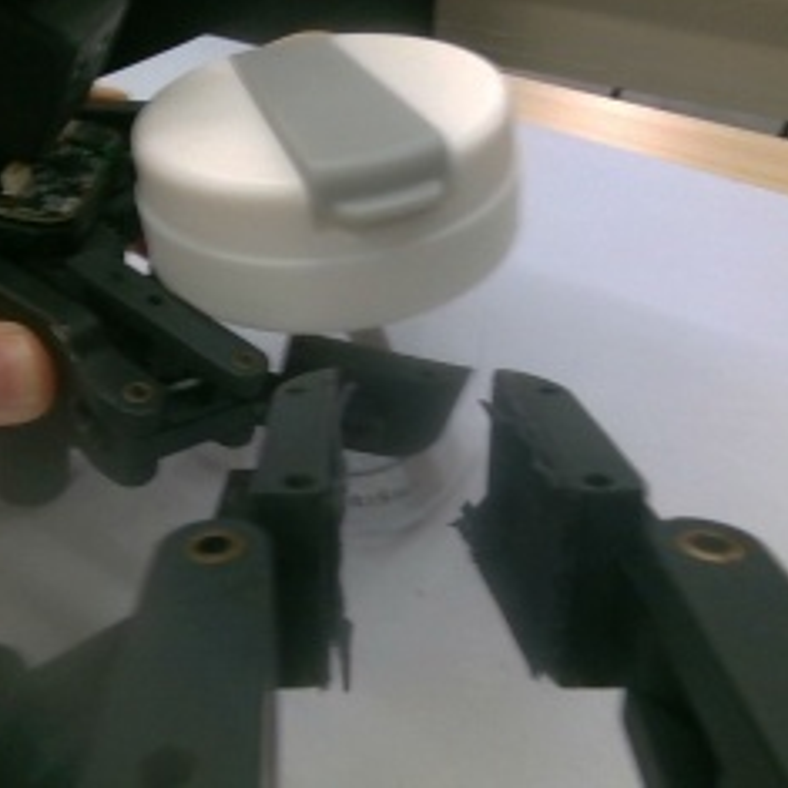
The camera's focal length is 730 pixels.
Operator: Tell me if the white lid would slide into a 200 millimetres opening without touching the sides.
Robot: Yes.
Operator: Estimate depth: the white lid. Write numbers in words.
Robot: One hundred twenty-nine millimetres.
